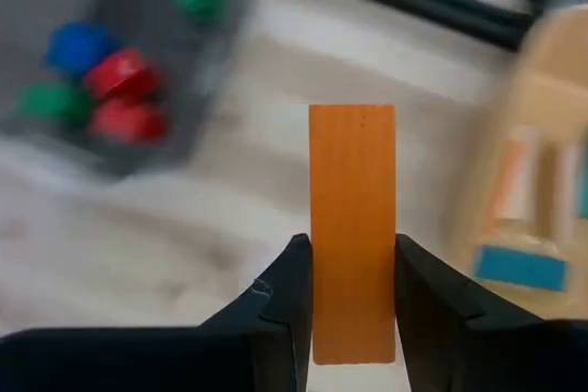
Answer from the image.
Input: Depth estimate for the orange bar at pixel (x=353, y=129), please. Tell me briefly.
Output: About 0.10 m.
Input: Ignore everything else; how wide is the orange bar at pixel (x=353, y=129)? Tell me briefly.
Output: Somewhere near 0.02 m.
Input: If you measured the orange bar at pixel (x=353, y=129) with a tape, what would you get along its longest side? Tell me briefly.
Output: Roughly 0.07 m at its longest.
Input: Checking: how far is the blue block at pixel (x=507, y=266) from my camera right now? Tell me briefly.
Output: Roughly 0.28 m.
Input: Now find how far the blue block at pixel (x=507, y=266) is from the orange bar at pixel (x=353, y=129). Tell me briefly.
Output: Roughly 0.24 m in a straight line.
